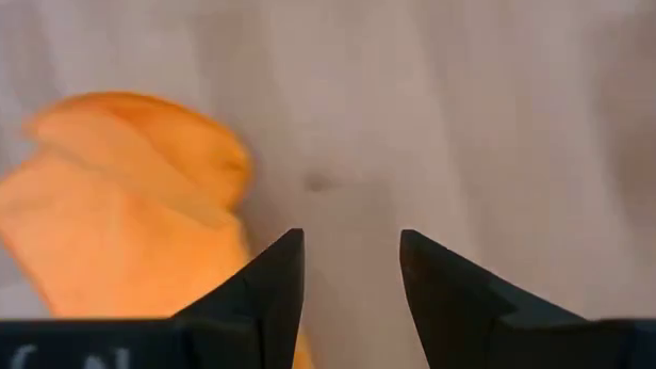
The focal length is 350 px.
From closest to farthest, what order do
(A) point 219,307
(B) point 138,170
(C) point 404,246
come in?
(A) point 219,307 → (C) point 404,246 → (B) point 138,170

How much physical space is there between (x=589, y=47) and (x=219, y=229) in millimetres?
261

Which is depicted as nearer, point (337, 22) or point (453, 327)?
point (453, 327)

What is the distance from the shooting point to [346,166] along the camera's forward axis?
0.752 feet

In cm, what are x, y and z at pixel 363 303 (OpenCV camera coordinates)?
(2.4, 8.0, 23.3)

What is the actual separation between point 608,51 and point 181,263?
0.997ft

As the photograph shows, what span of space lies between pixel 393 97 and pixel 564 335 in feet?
0.645

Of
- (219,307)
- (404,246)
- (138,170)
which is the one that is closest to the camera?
(219,307)

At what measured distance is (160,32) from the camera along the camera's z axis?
23.0 cm

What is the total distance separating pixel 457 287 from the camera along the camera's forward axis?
7.2 centimetres

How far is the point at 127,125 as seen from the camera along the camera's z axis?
0.218 metres

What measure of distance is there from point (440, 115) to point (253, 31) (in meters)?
0.133

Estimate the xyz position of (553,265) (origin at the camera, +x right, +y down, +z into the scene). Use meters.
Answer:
(0.148, 0.053, 0.226)

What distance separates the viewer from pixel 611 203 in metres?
0.223

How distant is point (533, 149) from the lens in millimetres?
224

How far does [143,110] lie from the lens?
22.1cm

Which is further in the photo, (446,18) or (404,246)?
(446,18)

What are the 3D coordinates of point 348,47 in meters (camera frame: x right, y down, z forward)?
(0.013, -0.089, 0.226)

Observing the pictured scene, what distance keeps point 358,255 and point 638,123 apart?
199 millimetres

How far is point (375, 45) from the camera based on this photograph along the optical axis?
22.5 cm

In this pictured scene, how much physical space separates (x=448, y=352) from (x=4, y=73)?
0.315 m

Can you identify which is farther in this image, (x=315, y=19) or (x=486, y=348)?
(x=315, y=19)

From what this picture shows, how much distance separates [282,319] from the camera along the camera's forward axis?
0.072 metres
